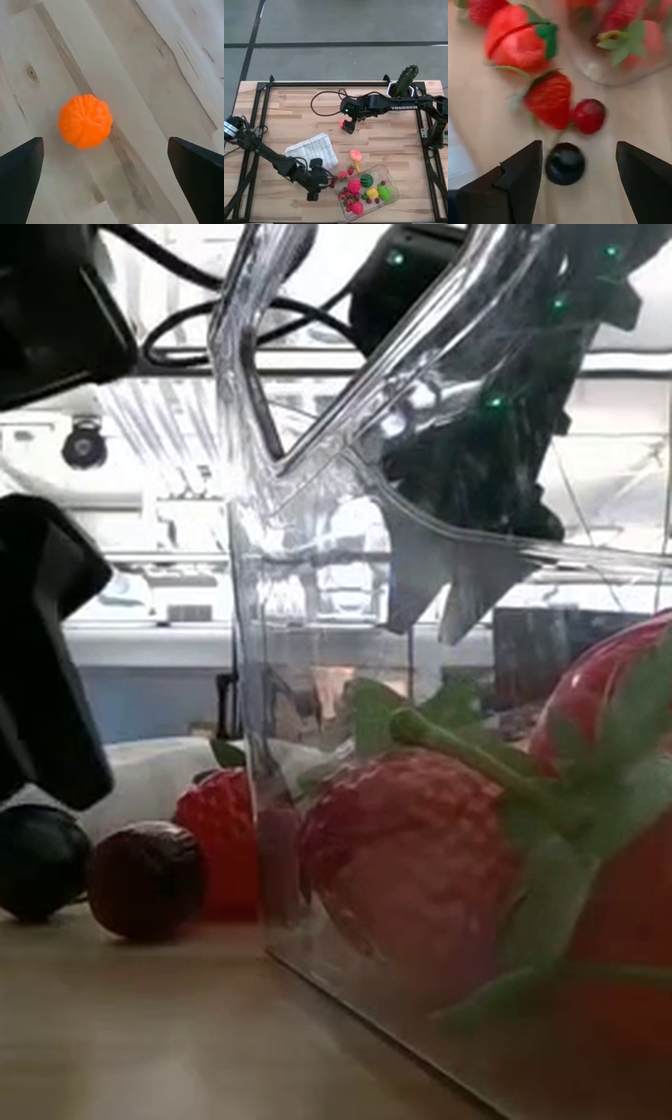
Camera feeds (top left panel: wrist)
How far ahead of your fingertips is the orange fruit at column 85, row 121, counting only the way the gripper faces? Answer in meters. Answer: 0.068 m.
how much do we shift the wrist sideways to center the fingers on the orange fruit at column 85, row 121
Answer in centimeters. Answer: Left by 1.8 cm.
